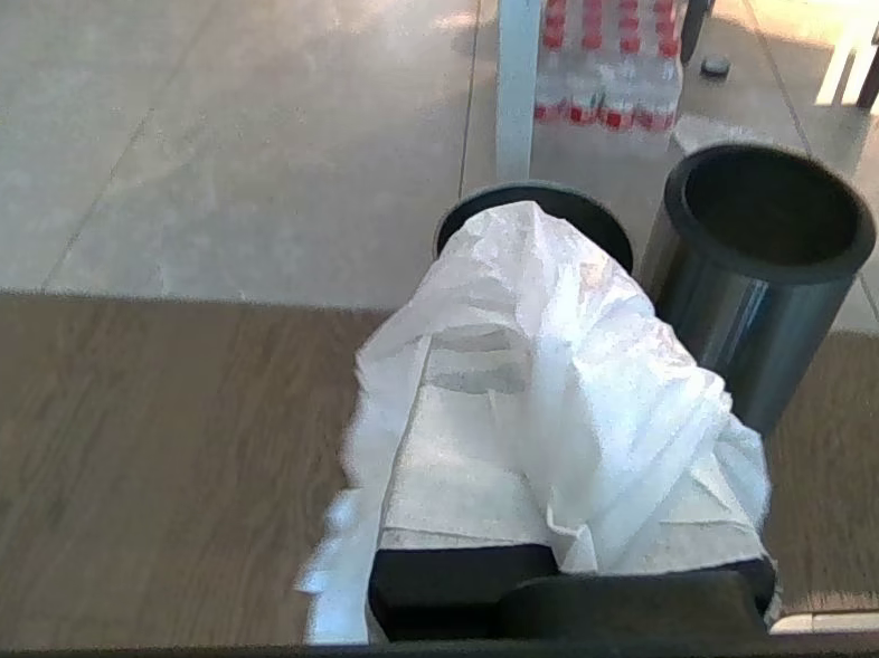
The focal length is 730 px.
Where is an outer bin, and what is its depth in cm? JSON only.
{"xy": [765, 232], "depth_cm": 83.8}
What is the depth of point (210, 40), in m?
1.600
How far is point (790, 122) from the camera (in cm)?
135.0
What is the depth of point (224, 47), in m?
1.584
